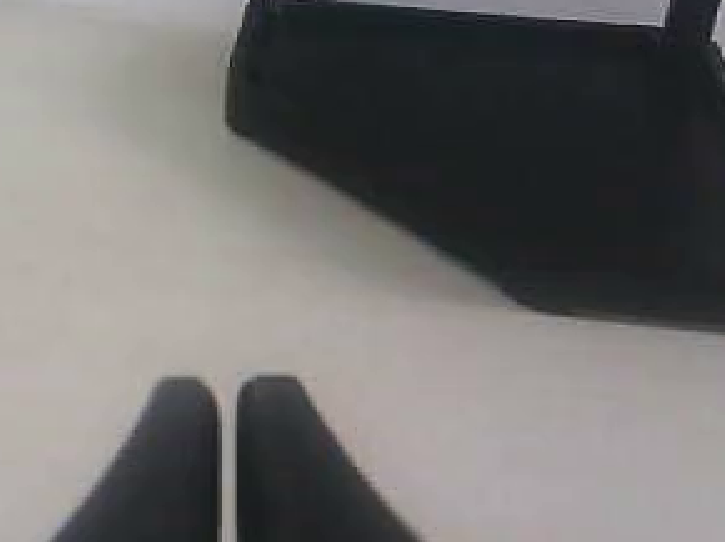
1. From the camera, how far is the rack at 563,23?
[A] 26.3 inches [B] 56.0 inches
[A] 26.3 inches
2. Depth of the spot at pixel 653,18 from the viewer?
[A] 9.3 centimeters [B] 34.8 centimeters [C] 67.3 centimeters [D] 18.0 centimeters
[C] 67.3 centimeters
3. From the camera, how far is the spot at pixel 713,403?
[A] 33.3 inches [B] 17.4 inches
[B] 17.4 inches
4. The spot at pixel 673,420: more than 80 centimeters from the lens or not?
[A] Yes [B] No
[B] No
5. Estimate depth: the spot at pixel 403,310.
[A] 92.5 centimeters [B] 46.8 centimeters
[B] 46.8 centimeters
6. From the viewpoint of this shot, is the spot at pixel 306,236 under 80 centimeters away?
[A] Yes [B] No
[A] Yes
